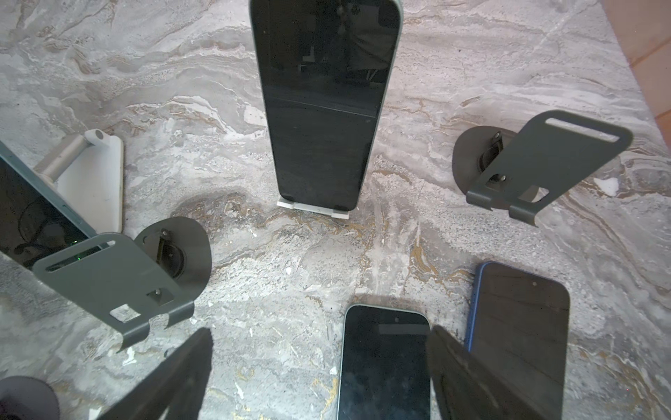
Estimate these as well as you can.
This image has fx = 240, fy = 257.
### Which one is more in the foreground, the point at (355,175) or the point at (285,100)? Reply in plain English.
Between the point at (285,100) and the point at (355,175), the nearer to the camera turns out to be the point at (285,100).

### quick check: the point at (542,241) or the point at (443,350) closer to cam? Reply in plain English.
Of the point at (542,241) and the point at (443,350), the shallower in depth is the point at (443,350).

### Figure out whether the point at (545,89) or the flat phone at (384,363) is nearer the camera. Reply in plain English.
Comparing the flat phone at (384,363) and the point at (545,89), the smaller distance from the camera belongs to the flat phone at (384,363).

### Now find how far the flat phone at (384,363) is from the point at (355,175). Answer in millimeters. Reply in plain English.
The Euclidean distance from the point at (355,175) to the flat phone at (384,363) measures 144 mm.

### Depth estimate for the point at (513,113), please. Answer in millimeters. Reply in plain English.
Judging by eye, the point at (513,113) is 250 mm from the camera.

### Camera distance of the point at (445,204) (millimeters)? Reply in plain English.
The scene depth at the point at (445,204) is 228 mm.

